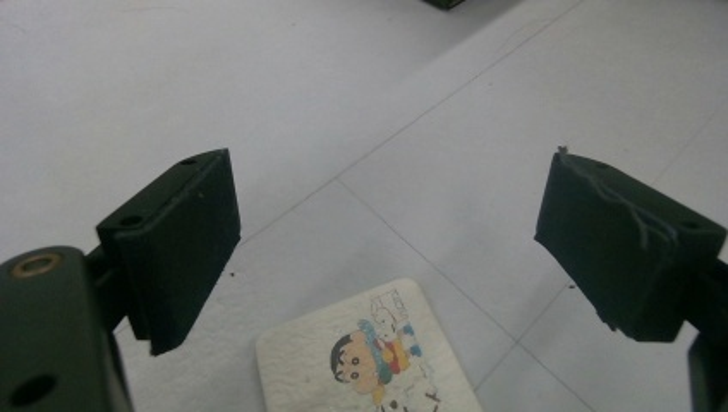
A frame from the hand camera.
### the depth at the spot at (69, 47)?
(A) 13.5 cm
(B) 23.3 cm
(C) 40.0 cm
B

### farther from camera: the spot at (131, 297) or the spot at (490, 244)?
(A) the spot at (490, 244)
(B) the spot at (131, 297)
A

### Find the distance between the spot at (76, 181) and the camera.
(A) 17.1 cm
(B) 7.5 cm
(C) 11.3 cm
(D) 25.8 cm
A

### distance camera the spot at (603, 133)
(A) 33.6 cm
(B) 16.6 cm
B

